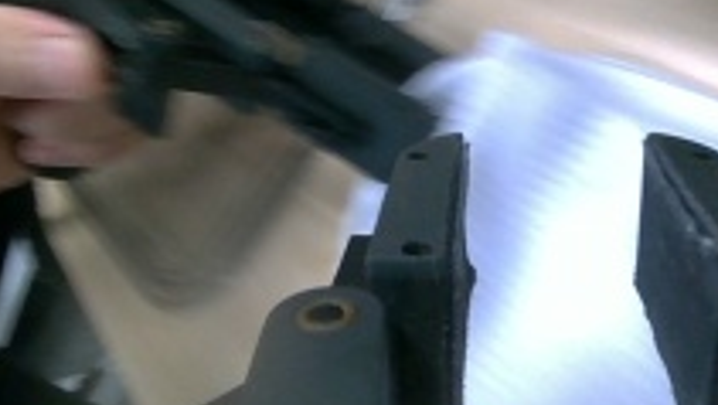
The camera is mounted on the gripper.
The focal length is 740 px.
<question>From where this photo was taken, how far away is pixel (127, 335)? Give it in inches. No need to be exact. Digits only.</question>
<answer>11</answer>
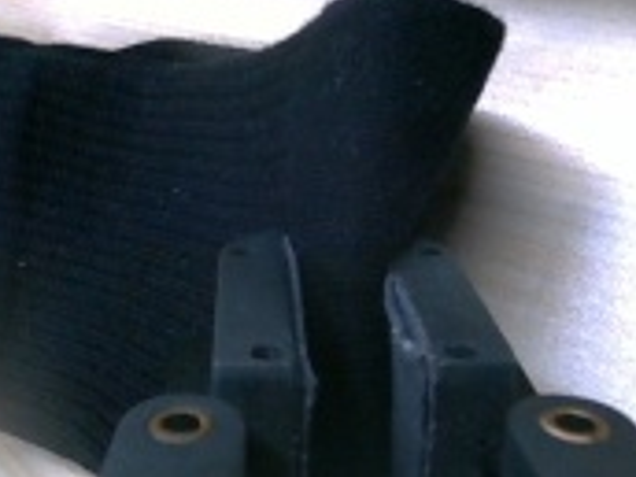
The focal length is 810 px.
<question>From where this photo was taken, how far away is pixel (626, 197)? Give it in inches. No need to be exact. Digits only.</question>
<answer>5</answer>
